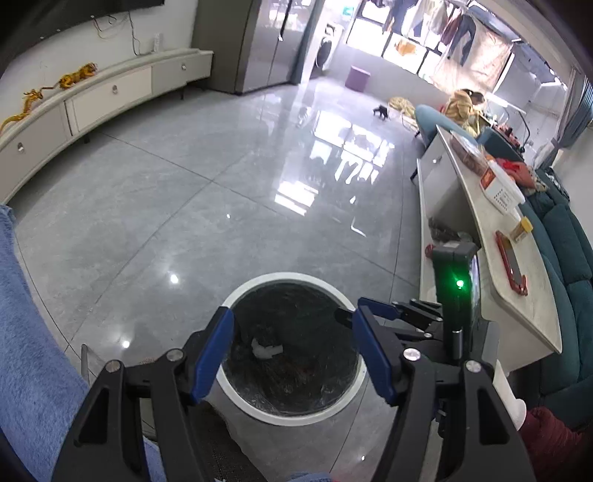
the spot at pixel (227, 146) camera depth	100.9 centimeters.
camera-to-spot at pixel (218, 320) distance	10.1 centimeters.
distance camera to the spot at pixel (295, 90)	188.7 centimeters.
estimated depth of the spot at pixel (238, 400)	24.7 centimeters.
the spot at pixel (177, 177) distance from lens	81.1 centimeters.
lens-to-spot at pixel (237, 416) distance	42.3 centimeters.
distance camera to the spot at pixel (278, 415)	25.2 centimeters.
